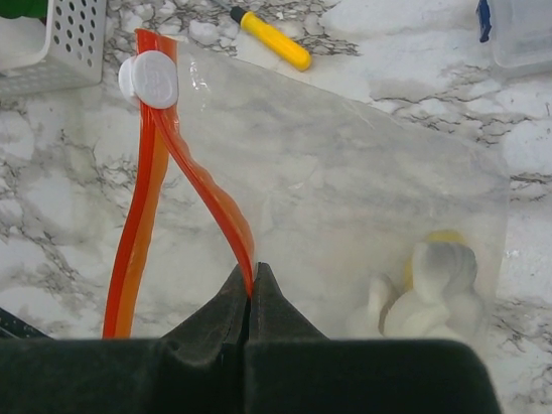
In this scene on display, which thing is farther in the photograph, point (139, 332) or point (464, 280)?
point (139, 332)

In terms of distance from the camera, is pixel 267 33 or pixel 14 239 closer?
pixel 267 33

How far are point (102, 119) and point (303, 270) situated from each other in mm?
282

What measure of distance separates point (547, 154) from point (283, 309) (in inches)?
12.12

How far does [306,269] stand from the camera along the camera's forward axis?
35.3 cm

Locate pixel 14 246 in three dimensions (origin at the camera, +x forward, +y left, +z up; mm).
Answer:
(455, 308, -46)

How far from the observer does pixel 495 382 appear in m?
0.30

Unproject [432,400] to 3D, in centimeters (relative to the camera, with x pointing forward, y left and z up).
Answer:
(3.0, -1.2, -1.5)

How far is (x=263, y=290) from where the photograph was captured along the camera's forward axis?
11.1cm

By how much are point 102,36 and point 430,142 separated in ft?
1.23

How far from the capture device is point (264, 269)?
0.442 ft

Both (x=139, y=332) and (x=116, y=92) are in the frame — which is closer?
(x=139, y=332)

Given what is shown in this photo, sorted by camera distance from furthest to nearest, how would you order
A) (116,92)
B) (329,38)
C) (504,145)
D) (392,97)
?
1. (116,92)
2. (329,38)
3. (392,97)
4. (504,145)

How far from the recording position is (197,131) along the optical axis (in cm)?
40.5

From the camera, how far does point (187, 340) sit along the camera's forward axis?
0.249ft

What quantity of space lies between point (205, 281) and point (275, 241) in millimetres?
80

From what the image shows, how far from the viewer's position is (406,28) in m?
0.36

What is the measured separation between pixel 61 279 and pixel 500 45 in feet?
1.54

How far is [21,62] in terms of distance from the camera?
0.37 metres

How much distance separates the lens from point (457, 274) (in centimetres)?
27.4

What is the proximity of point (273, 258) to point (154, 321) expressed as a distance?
0.14 metres

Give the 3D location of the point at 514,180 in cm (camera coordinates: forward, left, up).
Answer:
(31.5, -18.9, 2.1)

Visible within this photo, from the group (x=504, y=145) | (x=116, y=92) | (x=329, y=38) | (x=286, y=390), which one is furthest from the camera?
(x=116, y=92)
